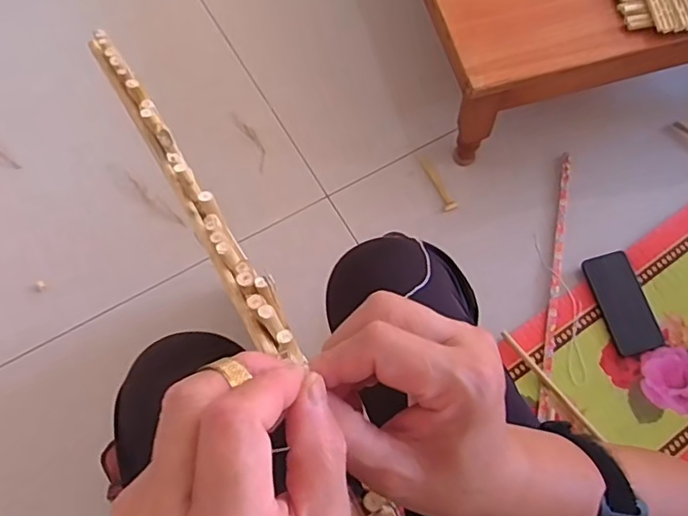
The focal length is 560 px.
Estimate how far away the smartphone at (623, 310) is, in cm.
89.8
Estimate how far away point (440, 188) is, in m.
0.979
